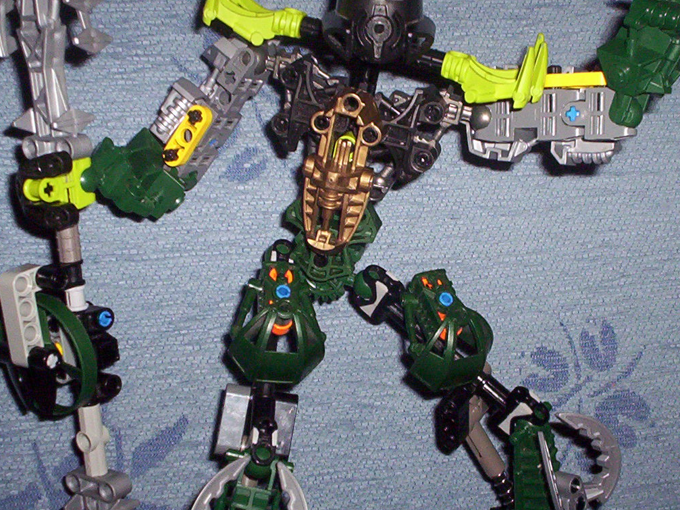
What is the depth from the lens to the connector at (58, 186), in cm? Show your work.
Edges: (22, 193), (94, 193)
Real size across the line of sight ≈ 2.3 cm
Size in the image = 94 - 22 = 72 px
Focal length ≈ 1210 px
Depth = focal length × real size / size in the image = 1210 × 2.3 / 72 = 38.7 cm
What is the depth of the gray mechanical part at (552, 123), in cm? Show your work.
Edges: (467, 134), (636, 129)
Real size across the line of sight ≈ 5.4 cm
Size in the image = √((636 - 467)² + (134 - 129)²) = 169 px
Depth = focal length × real size / size in the image = 1210 × 5.4 / 169 = 38.7 cm
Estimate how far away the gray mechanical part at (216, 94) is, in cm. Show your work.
Edges: (264, 46), (178, 174)
Real size across the line of sight ≈ 5.2 cm
Size in the image = √((264 - 178)² + (174 - 46)²) = 154 px
Depth = focal length × real size / size in the image = 1210 × 5.2 / 154 = 40.9 cm
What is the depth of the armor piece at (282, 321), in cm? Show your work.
Edges: (278, 240), (278, 384)
Real size across the line of sight ≈ 4.9 cm
Size in the image = 384 - 240 = 144 px
Depth = focal length × real size / size in the image = 1210 × 4.9 / 144 = 41.2 cm
